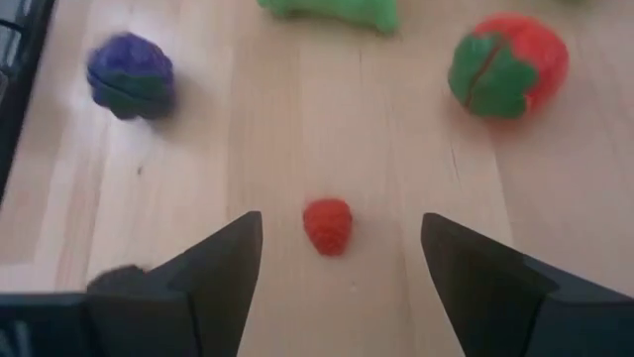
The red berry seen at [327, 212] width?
0.9 in
